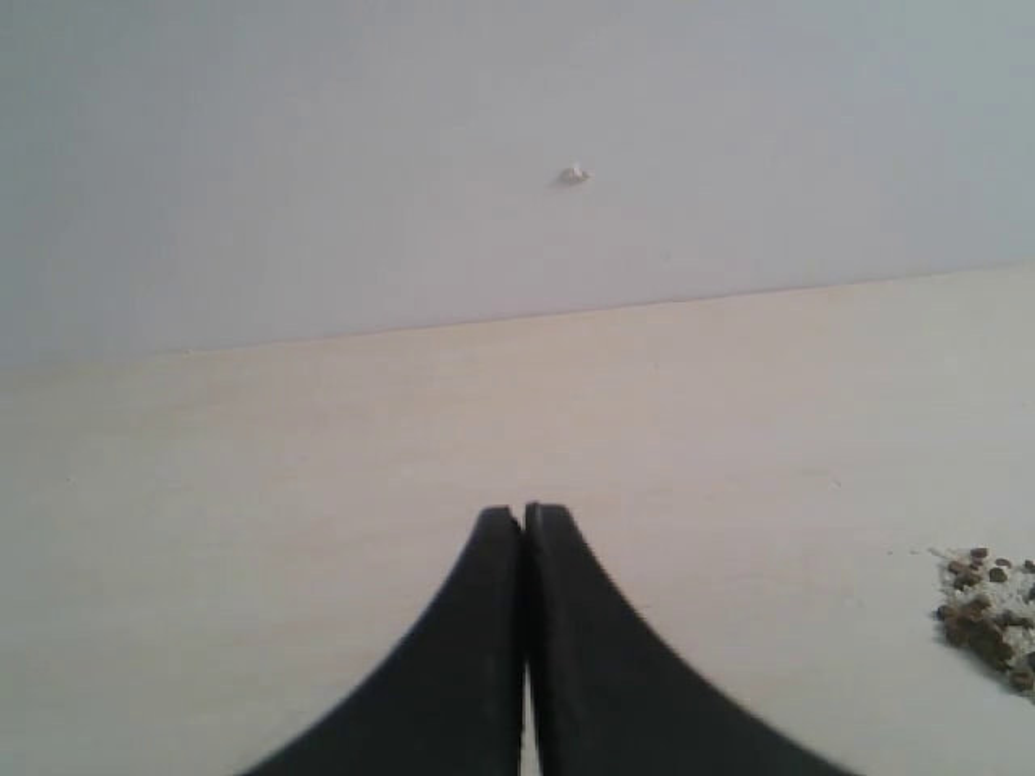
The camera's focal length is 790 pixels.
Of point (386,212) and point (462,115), point (462,115) is higher.
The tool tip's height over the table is 21.2 cm.
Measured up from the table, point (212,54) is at 24.3 cm.
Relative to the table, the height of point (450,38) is 24.2 cm.
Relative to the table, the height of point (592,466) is 0.0 cm.
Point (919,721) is 0.0 cm above the table.
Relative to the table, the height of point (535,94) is 19.6 cm.
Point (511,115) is 18.2 cm above the table.
